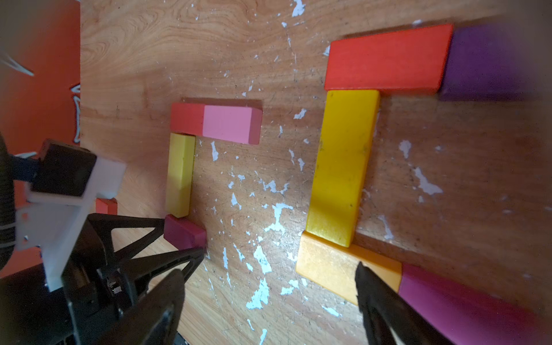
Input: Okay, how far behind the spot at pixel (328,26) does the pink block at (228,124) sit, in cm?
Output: In this image, the pink block at (228,124) is behind the spot at pixel (328,26) by roughly 3.5 cm.
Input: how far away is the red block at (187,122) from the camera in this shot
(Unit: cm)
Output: The z-distance from the camera to the red block at (187,122) is 20.6 cm.
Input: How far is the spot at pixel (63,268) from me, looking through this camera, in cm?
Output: In this image, the depth of the spot at pixel (63,268) is roughly 14.4 cm.
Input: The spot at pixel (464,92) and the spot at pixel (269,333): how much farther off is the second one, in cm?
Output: The difference in camera distance, the spot at pixel (269,333) minus the spot at pixel (464,92), is 8.4 cm.
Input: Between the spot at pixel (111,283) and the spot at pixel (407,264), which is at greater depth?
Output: From the camera's viewpoint, the farther of the spot at pixel (111,283) and the spot at pixel (407,264) is the spot at pixel (111,283).
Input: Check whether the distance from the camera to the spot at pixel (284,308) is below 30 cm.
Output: Yes.
